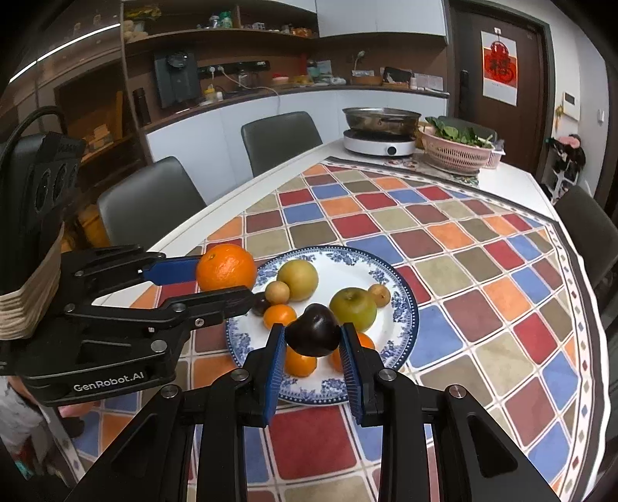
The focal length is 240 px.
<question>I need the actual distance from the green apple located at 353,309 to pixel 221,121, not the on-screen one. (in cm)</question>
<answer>111.4 cm.</answer>
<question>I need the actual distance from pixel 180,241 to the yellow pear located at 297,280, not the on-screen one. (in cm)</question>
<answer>30.2 cm.</answer>
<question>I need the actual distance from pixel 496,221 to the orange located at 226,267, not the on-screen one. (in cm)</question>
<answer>51.2 cm.</answer>
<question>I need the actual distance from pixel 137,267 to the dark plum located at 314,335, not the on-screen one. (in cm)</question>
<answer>12.3 cm.</answer>
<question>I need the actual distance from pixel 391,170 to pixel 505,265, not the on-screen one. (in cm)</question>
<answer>40.5 cm.</answer>
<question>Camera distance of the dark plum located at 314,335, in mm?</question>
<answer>109 mm.</answer>
